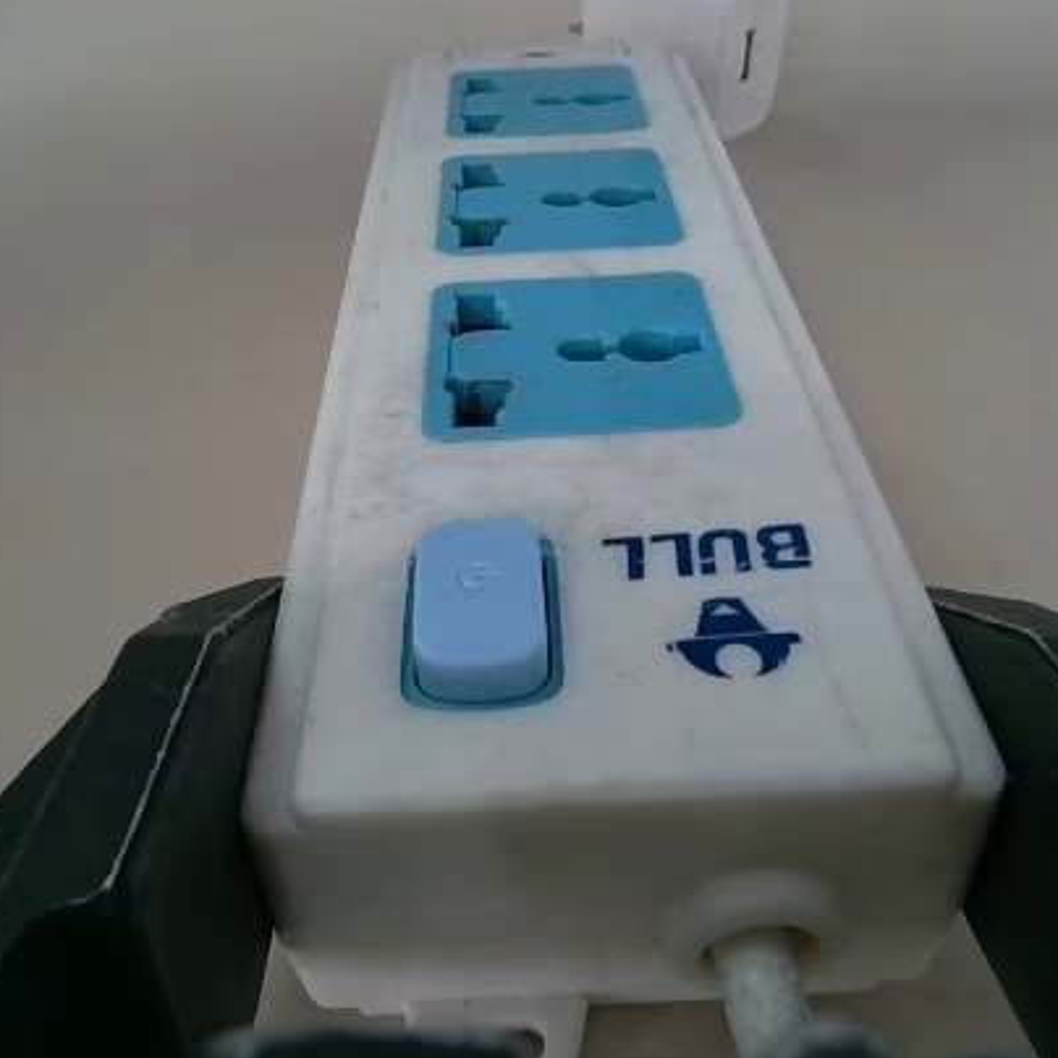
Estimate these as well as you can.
What width must the gripper clear to close on the blue switch at (477,614)?
Roughly 1.1 cm.
Based on this photo, what's the distance between the charger at (684,6) and the blue switch at (477,614)?
Roughly 18.5 cm.
